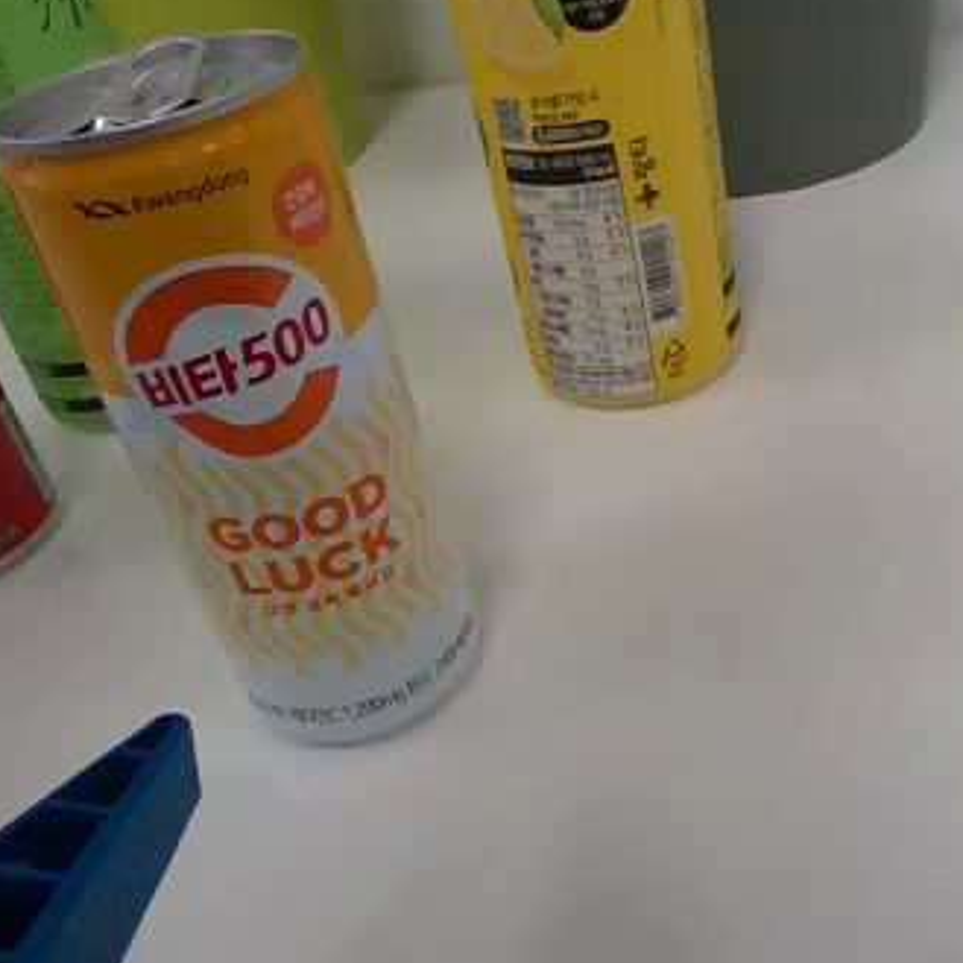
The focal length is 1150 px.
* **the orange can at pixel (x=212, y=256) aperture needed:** 5 cm
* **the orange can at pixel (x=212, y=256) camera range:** 18 cm
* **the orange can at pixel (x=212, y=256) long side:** 14 cm
